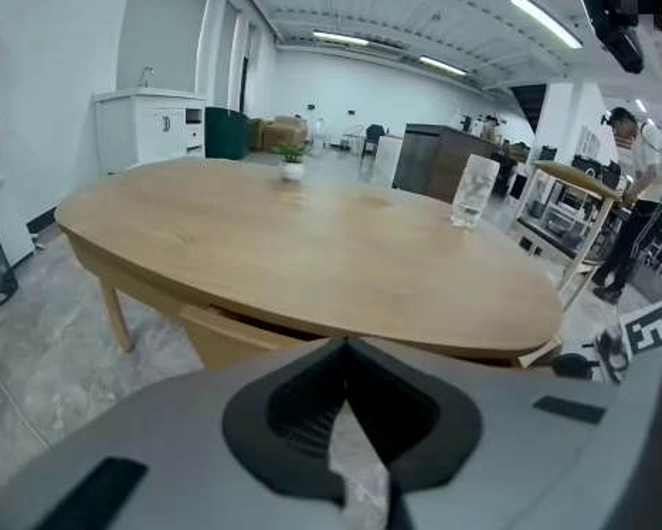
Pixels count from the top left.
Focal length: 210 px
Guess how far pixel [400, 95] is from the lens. 3.92 m
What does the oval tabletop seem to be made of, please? Light-coloured wood
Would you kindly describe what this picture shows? A wide-angle view over a gripper shows an oval table holding a small potted plant and a clear container, in a large white room with cabinets, chairs and a person standing on the right.
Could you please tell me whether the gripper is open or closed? The gripper's jaws appear to be closed, or nearly so, at their tips.
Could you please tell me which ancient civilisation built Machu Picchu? Machu Picchu was built by the Inca civilisation in the fifteenth century.
